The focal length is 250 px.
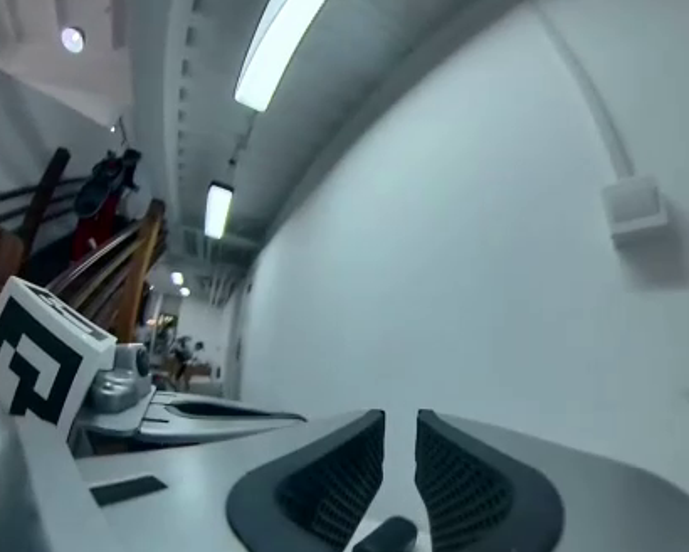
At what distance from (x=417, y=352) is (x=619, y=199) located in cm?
50.4

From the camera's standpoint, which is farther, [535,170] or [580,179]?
[535,170]

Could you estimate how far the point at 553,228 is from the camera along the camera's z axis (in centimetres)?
33.8

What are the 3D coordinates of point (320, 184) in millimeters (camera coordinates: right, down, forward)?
(-173, -602, 1671)

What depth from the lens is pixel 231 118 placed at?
1.768 metres

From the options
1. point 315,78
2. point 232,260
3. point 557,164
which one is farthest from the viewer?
point 232,260

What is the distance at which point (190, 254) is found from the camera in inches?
164.12

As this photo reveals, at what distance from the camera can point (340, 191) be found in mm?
1293

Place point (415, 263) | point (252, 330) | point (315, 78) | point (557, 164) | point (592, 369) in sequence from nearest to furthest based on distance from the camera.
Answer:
point (592, 369)
point (557, 164)
point (415, 263)
point (315, 78)
point (252, 330)

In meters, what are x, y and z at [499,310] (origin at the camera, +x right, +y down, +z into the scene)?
(0.281, 0.062, 0.404)

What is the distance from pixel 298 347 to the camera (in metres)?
1.308

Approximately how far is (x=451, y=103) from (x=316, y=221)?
3.242ft

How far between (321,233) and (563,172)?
3.805 ft

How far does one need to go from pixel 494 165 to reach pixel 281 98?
1.617 metres

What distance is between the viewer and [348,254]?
1.020 metres

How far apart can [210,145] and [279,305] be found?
5.013ft

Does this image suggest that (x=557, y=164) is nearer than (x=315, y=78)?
Yes

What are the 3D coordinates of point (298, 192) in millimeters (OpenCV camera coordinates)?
(-418, -726, 2239)

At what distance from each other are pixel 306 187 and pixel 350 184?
2.947ft

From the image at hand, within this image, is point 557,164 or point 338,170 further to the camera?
point 338,170

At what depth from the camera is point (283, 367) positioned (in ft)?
4.874

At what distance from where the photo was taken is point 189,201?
3011 mm

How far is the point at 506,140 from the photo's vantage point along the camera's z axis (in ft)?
1.505
